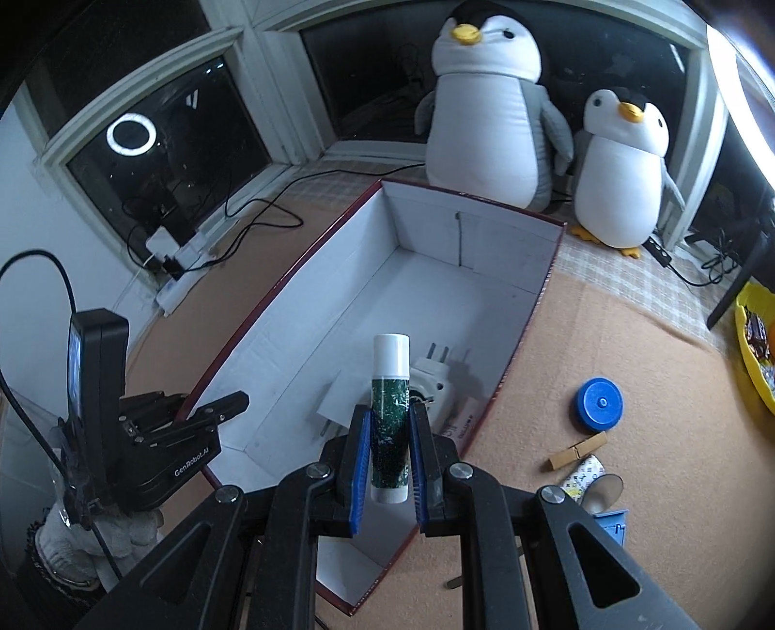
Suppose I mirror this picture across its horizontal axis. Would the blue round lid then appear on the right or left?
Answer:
Right
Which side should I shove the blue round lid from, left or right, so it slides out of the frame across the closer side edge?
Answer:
Left
